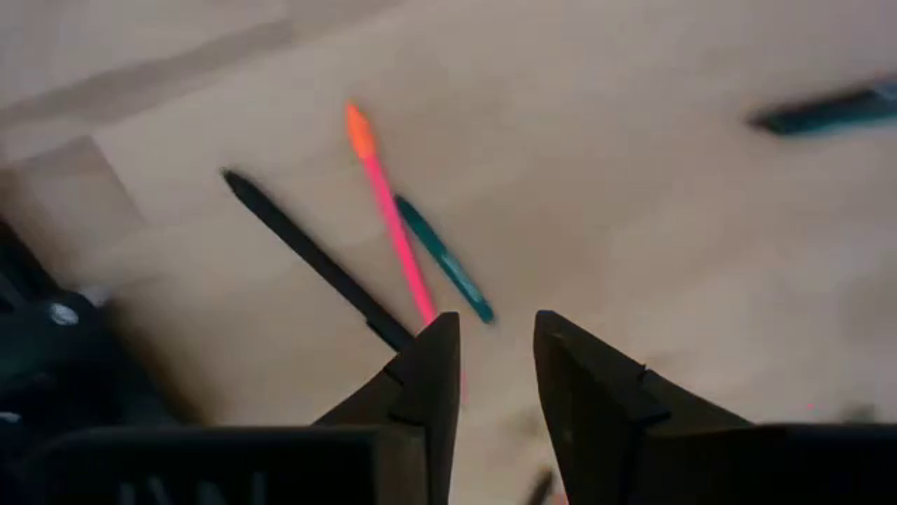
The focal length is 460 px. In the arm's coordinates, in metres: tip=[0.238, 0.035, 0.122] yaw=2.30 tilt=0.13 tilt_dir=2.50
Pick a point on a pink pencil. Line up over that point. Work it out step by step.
Pink pencil: pixel (394, 232)
Going straight down, the gripper lands at: (438, 212)
Gap right in the image: about -0.024 m
Gap up in the image: about -0.010 m
Image right, in the arm's axes = (cos(yaw), sin(yaw)) = (cos(2.30), sin(2.30)) = (-0.666, 0.746)
Image up, in the arm's axes = (-sin(yaw), cos(yaw)) = (-0.746, -0.666)
Move = gap right * image right + gap up * image up = -0.024 * (-0.666, 0.746) + (-0.010) * (-0.746, -0.666) = (0.023, -0.011) m
Target = tip + move = (0.238, 0.035) + (0.023, -0.011) = (0.261, 0.024) m
Distance to move = sqrt(0.023^2 + (-0.011)^2) = 0.025 m
Already lined up (within 0.02 m)? 0.025 >= 0.02, so no
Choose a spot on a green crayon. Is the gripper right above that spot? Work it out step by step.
Green crayon: pixel (444, 260)
Going straight down, the gripper lands at: (438, 212)
Gap right in the image: about 0.004 m
Gap up in the image: about -0.026 m
Image right, in the arm's axes = (cos(yaw), sin(yaw)) = (cos(2.30), sin(2.30)) = (-0.666, 0.746)
Image up, in the arm's axes = (-sin(yaw), cos(yaw)) = (-0.746, -0.666)
Move = gap right * image right + gap up * image up = 0.004 * (-0.666, 0.746) + (-0.026) * (-0.746, -0.666) = (0.017, 0.020) m
Target = tip + move = (0.238, 0.035) + (0.017, 0.020) = (0.255, 0.055) m
Distance to move = sqrt(0.017^2 + 0.020^2) = 0.026 m
Lined up (within 0.02 m)? 0.026 >= 0.02, so no
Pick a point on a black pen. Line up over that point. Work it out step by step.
Black pen: pixel (311, 260)
Going straight down, the gripper lands at: (438, 212)
Gap right in the image: about -0.067 m
Gap up in the image: about -0.022 m
Image right, in the arm's axes = (cos(yaw), sin(yaw)) = (cos(2.30), sin(2.30)) = (-0.666, 0.746)
Image up, in the arm's axes = (-sin(yaw), cos(yaw)) = (-0.746, -0.666)
Move = gap right * image right + gap up * image up = -0.067 * (-0.666, 0.746) + (-0.022) * (-0.746, -0.666) = (0.061, -0.035) m
Target = tip + move = (0.238, 0.035) + (0.061, -0.035) = (0.299, 0.000) m
Distance to move = sqrt(0.061^2 + (-0.035)^2) = 0.070 m
Already lined up (within 0.02 m)? 0.070 >= 0.02, so no
